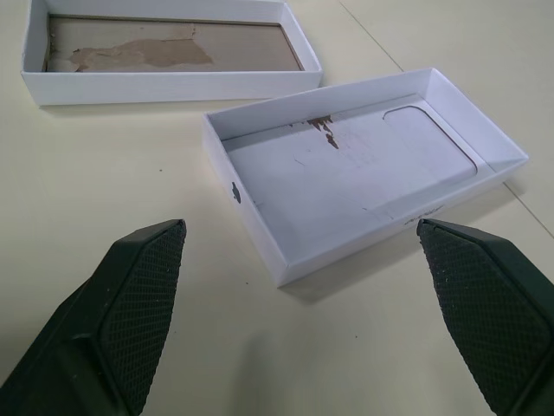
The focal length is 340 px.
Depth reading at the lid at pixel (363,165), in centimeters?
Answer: 22.1
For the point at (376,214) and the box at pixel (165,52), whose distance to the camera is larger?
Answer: box at pixel (165,52)
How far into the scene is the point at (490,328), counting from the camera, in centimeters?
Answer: 7.0
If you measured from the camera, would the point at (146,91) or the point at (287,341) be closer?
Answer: point at (287,341)
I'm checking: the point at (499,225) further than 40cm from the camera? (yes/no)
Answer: No
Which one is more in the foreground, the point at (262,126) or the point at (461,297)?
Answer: point at (461,297)
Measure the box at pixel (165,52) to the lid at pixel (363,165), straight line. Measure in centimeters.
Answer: 16.1
